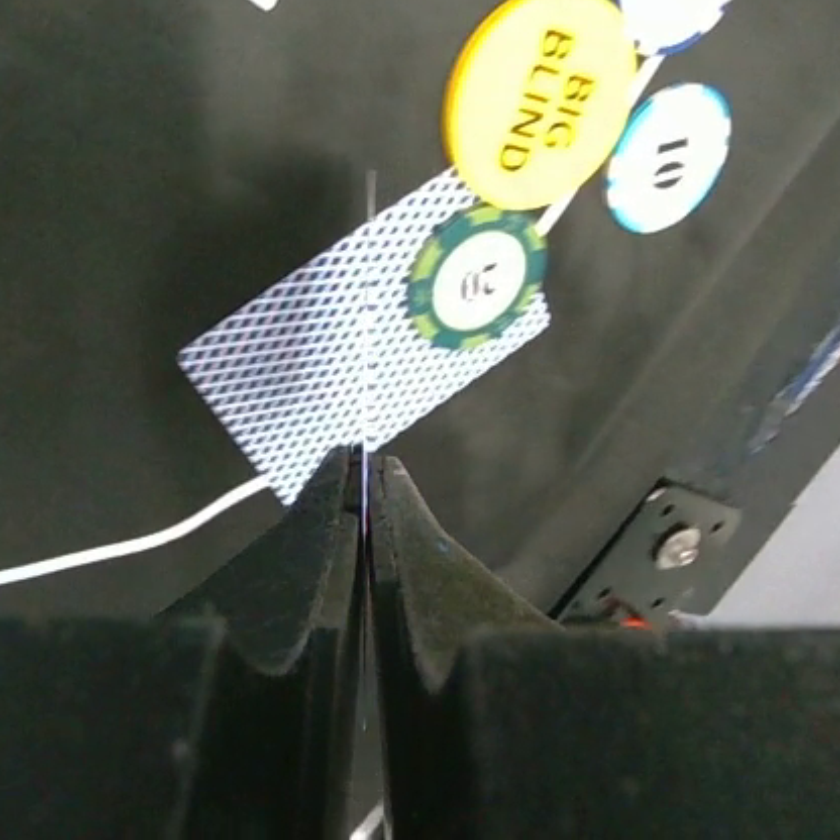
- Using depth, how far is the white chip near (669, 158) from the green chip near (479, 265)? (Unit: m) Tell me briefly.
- Roughly 0.061 metres.
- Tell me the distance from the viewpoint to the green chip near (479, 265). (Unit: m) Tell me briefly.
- Roughly 0.219 metres from the viewpoint.
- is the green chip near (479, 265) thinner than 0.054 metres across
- Yes
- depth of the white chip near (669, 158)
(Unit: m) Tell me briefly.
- About 0.231 metres.
